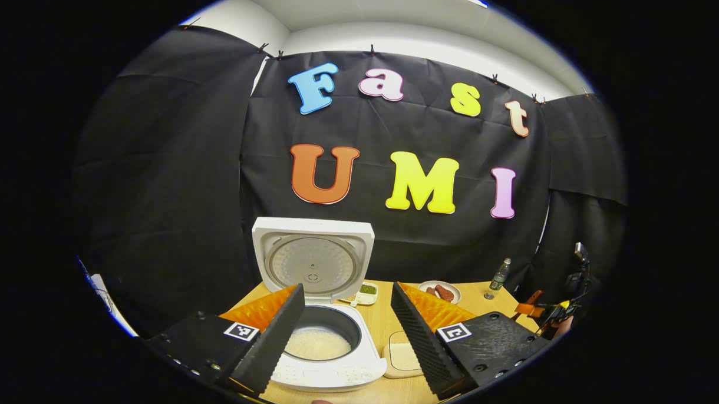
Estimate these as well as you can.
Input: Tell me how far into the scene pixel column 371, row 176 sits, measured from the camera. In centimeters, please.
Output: 82
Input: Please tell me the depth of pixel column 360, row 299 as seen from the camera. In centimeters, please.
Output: 59
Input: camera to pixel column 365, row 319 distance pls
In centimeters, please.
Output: 49
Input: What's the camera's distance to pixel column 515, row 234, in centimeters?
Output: 71
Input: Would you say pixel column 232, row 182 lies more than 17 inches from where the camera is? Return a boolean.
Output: true
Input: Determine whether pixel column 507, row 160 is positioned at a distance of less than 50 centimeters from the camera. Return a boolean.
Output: false
